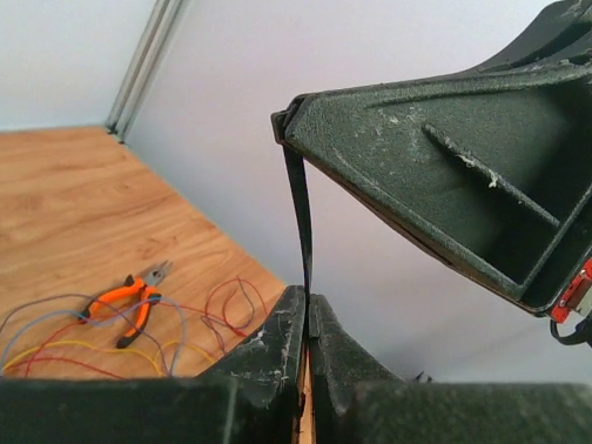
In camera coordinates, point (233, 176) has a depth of 33.1 inches.
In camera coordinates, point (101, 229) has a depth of 24.6 inches.
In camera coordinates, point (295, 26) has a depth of 29.1 inches.
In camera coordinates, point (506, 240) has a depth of 5.3 inches.
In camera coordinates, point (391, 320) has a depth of 30.9 inches.
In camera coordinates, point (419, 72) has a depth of 26.9 inches.
